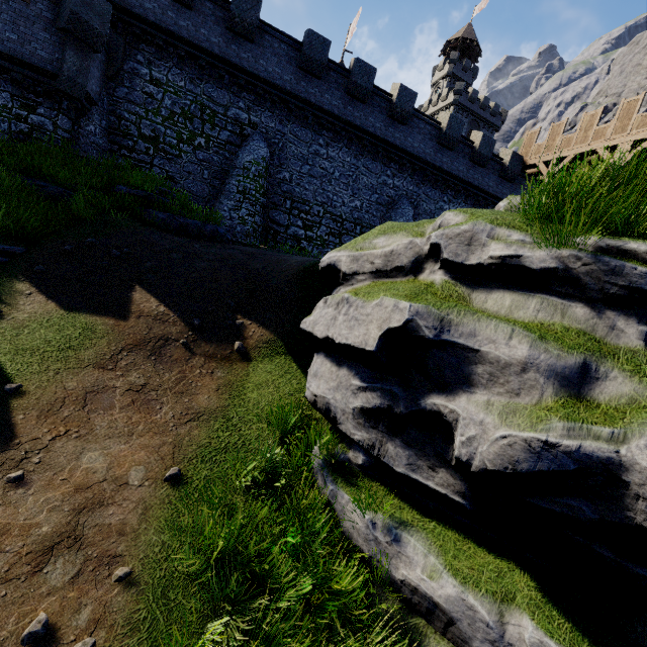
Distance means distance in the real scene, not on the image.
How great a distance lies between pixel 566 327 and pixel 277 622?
5.43 m

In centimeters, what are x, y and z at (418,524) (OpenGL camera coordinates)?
(142, -302, -488)

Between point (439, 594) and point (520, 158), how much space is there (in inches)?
1106

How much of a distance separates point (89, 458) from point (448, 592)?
18.4 feet

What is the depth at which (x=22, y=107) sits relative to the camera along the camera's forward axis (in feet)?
42.5

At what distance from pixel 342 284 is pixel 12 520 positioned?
606 centimetres

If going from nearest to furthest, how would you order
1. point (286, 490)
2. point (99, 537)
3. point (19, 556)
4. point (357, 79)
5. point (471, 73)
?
1. point (19, 556)
2. point (99, 537)
3. point (286, 490)
4. point (357, 79)
5. point (471, 73)

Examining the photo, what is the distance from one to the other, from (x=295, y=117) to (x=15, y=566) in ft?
70.0

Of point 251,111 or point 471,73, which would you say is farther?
point 471,73

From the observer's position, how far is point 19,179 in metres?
10.1

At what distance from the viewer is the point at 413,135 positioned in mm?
21109

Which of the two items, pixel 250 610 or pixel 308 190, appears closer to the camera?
pixel 250 610

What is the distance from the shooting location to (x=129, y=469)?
527 cm

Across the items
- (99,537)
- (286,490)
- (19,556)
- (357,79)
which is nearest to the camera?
(19,556)

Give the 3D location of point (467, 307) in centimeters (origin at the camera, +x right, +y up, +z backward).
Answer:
(199, 22, -446)

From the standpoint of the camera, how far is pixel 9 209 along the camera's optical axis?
29.0ft

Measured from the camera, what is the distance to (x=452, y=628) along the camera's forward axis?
4.24 metres

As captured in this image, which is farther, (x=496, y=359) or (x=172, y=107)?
(x=172, y=107)

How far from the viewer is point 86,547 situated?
165 inches

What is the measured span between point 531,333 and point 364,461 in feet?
10.9

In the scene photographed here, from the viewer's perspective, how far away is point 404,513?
5.05 m

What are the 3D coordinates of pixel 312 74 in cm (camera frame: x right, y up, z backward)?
(-59, 1393, -1808)

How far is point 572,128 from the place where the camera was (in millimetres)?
75938
